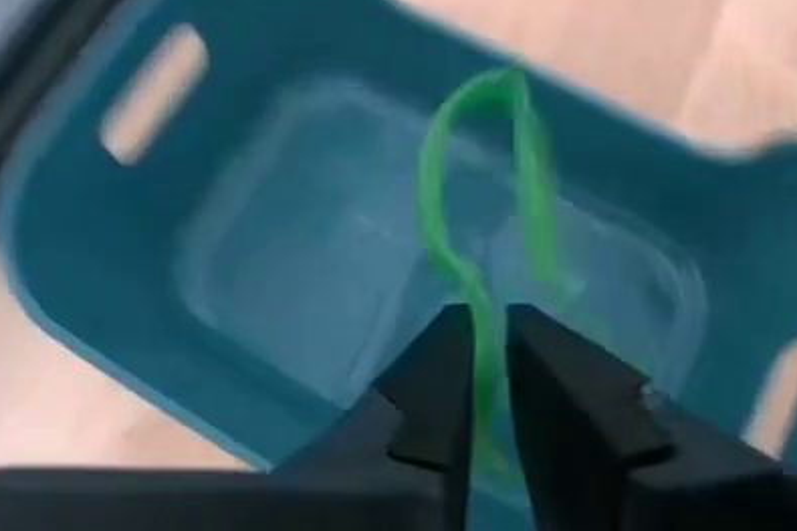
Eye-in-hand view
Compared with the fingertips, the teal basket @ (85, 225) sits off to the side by 8.3cm to the left.
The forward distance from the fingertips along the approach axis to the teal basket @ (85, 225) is 3.2cm.
